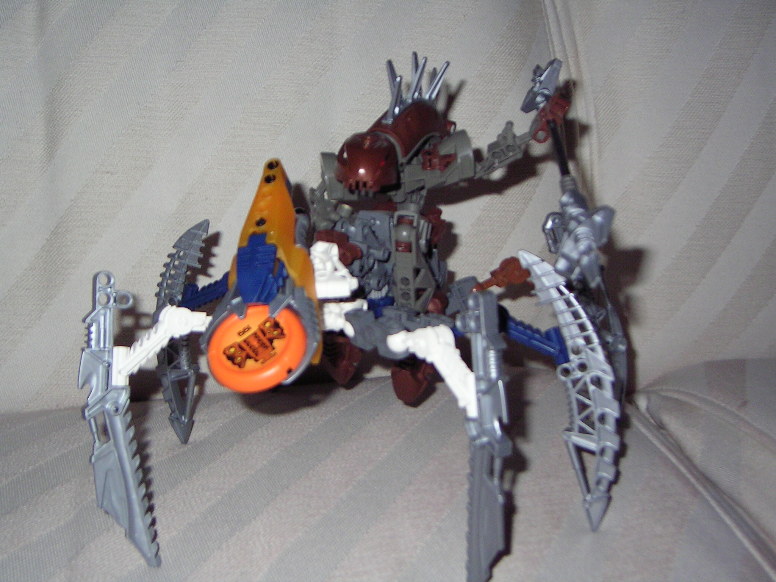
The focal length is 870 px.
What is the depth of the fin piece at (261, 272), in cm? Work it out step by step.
Edge pixels: (262, 233), (262, 303)
Real size ≈ 2.9 cm
Apparent size = 303 − 233 = 70 px
Distance = focal length × real size / apparent size = 870 × 2.9 / 70 = 36.0 cm
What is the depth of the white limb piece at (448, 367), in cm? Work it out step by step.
Edge pixels: (387, 336), (478, 415)
Real size ≈ 5.0 cm
Apparent size = √((478 − 387)² + (415 − 336)²) = 121 px
Distance = focal length × real size / apparent size = 870 × 5.0 / 121 = 36.0 cm
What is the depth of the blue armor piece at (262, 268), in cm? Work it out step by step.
Edge pixels: (262, 233), (262, 303)
Real size ≈ 2.9 cm
Apparent size = 303 − 233 = 70 px
Distance = focal length × real size / apparent size = 870 × 2.9 / 70 = 36.0 cm
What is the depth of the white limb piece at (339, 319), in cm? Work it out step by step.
Edge pixels: (322, 308), (367, 308)
Real size ≈ 2.1 cm
Apparent size = 367 − 322 = 45 px
Distance = focal length × real size / apparent size = 870 × 2.1 / 45 = 40.6 cm
